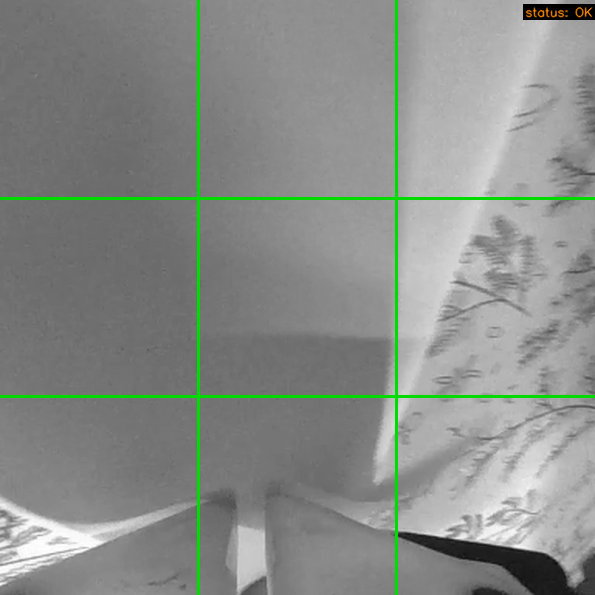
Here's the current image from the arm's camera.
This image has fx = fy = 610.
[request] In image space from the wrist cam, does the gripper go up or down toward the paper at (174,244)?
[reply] up
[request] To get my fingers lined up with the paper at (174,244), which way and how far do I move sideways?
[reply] left: 0.01 meters
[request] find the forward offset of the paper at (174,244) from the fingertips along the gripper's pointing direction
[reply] 0.01 meters
